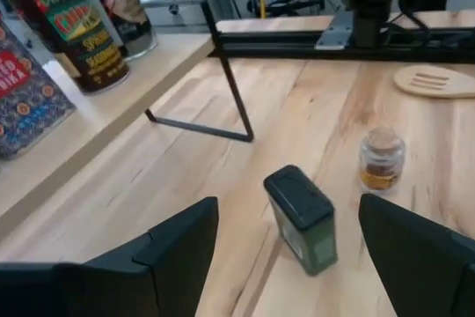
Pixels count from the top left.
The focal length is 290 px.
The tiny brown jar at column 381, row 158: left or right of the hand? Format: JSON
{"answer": "right"}

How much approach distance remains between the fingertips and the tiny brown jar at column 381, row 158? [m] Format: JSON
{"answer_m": 0.146}

